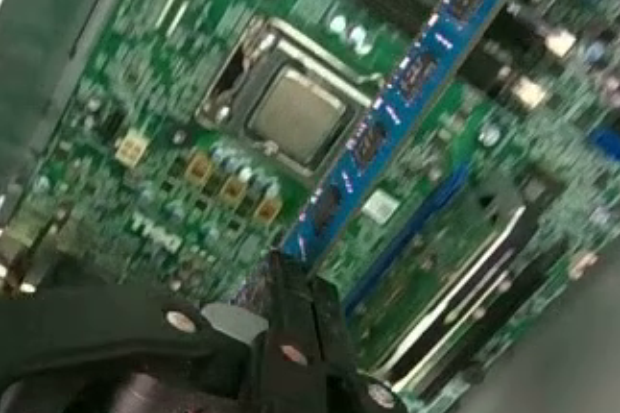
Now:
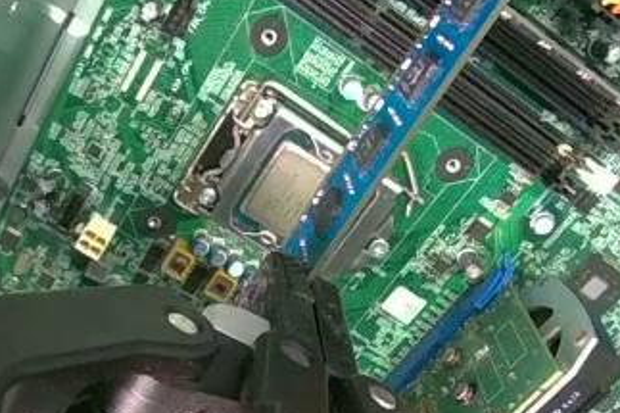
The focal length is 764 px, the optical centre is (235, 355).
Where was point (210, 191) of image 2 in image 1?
[225, 109]
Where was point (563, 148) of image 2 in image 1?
[503, 71]
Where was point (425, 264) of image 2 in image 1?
[397, 172]
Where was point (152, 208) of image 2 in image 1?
[178, 125]
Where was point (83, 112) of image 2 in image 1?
[124, 45]
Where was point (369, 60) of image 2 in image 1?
[351, 0]
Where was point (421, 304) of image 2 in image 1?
[394, 205]
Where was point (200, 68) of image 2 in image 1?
[218, 8]
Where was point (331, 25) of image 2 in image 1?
out of view
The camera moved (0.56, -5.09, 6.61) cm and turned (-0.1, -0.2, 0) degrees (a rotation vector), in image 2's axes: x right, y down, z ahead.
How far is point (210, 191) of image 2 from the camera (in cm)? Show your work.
Same point in image 1: (225, 109)
Lens distortion: small
Corrected for the turn = (225, 109) rotated by (0.1, 0.2, 0) degrees = (228, 108)
Parallax in y = 108 - 191 = -83 px
Pixels from centre = 108 - 355 = -247 px
Depth = (focal length * move down - pixels from centre * move ahead) / parallax = (764 * (-5.09) - (-247) * 6.61) / (-83) = (-3888.76 - (-1632.67)) / (-83) = -2256.09 / (-83) = 27.2 cm
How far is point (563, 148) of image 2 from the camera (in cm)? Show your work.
Same point in image 1: (503, 71)
Lens distortion: small
Corrected for the turn = (503, 71) rotated by (0.1, 0.2, 0) degrees = (506, 69)
Parallax in y = 69 - 148 = -79 px
Pixels from centre = 69 - 355 = -286 px
Depth = (focal length * move down - pixels from centre * move ahead) / parallax = (764 * (-5.09) - (-286) * 6.61) / (-79) = (-3888.76 - (-1890.46)) / (-79) = -1998.3 / (-79) = 25.3 cm
